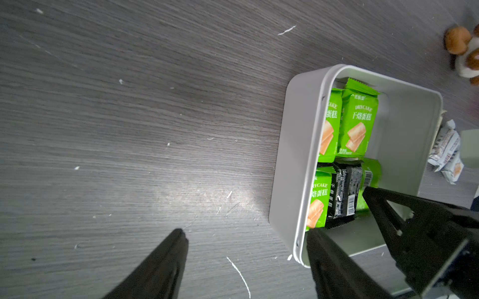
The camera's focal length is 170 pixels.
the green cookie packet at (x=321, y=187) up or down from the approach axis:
down
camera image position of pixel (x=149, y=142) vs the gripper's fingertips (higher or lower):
higher
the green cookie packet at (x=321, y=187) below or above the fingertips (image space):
above
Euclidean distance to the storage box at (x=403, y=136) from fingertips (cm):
26.7
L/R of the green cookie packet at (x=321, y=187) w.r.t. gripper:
right
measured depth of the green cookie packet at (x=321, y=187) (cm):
18.5
